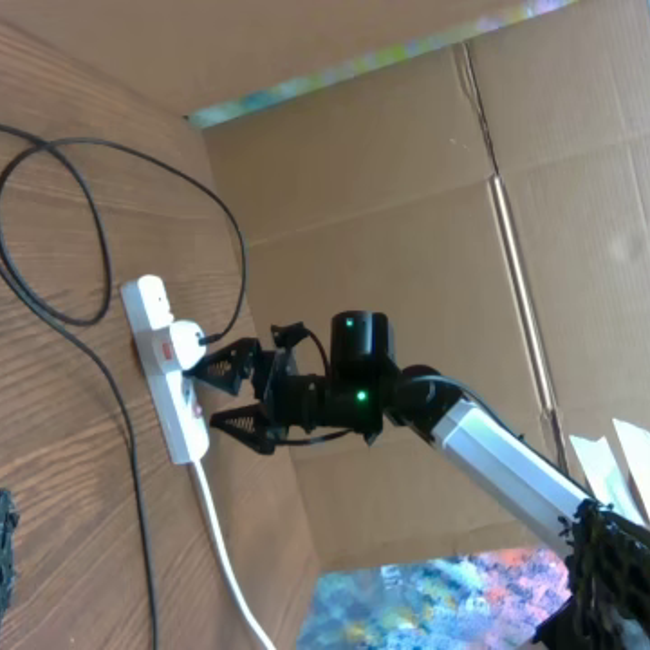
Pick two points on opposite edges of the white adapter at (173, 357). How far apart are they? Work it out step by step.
Physical size ~ 20.2 cm
Endpoints: (149, 277), (203, 453)
Apparent size = sqrt((203 - 149)**2 + (453 - 277)**2) = 184 px
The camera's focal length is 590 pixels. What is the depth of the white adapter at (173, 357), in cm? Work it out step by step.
Depth = focal length * physical size / apparent size = 590 * 20.2 / 184 = 64.8 cm
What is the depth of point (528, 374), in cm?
96.2
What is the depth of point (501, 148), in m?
0.917
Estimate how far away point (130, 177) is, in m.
0.703
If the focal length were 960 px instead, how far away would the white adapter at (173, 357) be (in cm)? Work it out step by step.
Depth = focal length * physical size / apparent size = 960 * 20.2 / 184 = 105.4 cm
